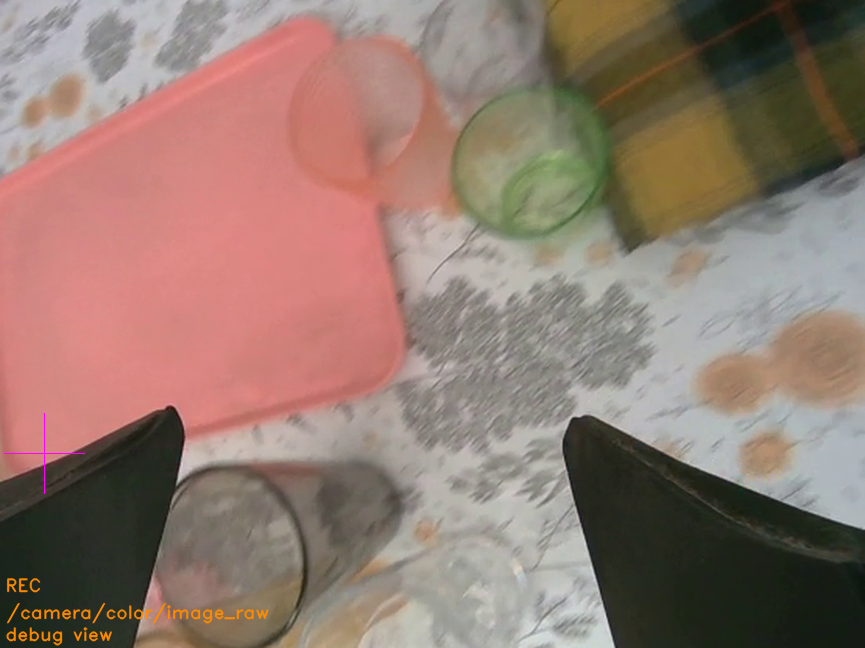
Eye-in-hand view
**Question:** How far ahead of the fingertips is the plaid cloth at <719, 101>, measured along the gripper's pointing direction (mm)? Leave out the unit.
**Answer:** 201

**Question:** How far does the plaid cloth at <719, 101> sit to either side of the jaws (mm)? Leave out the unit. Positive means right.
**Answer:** +167

